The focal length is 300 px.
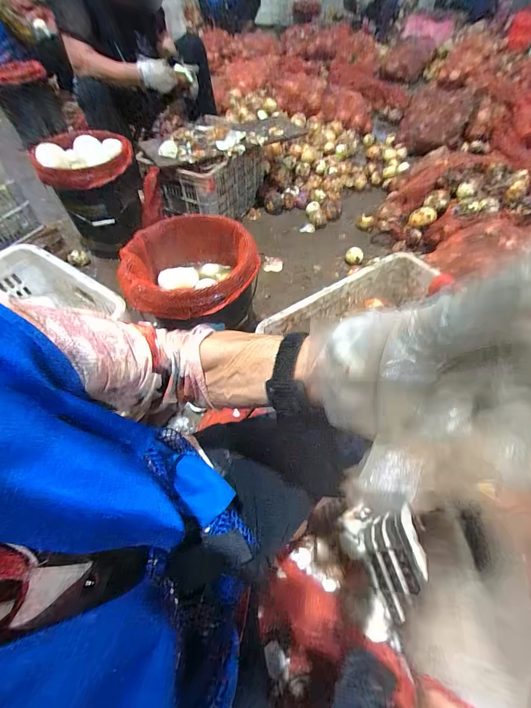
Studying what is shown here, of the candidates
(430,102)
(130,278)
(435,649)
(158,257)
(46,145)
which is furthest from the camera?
(430,102)

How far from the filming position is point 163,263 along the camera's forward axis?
0.898 metres

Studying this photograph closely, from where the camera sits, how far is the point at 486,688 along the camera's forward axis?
151 millimetres

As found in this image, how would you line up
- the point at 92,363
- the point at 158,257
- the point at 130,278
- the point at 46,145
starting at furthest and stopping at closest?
the point at 46,145 > the point at 158,257 > the point at 130,278 > the point at 92,363

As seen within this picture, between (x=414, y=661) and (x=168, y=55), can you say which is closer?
(x=414, y=661)

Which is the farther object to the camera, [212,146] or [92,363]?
[212,146]

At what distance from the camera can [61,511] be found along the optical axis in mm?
180

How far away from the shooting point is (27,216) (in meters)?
1.107

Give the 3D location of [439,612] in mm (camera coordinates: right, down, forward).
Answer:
(102, 151, 175)

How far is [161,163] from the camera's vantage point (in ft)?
3.775

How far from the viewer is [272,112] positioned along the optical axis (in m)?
1.654

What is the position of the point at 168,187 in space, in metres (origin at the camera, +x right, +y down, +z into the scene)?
(-0.390, -0.672, 1.207)

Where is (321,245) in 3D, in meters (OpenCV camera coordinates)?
(0.259, -0.498, 1.372)

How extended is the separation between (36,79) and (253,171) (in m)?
1.297

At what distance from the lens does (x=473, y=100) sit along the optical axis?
1.781 m

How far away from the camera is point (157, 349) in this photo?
0.911 ft

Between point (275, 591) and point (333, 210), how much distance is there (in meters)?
1.519

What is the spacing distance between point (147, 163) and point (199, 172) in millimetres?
219

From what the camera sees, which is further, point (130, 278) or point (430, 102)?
point (430, 102)

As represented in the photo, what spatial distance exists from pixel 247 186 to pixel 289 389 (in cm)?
148.0

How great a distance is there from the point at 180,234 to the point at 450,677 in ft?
3.008

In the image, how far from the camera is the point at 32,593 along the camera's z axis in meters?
0.157

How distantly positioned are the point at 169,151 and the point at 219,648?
54.39 inches
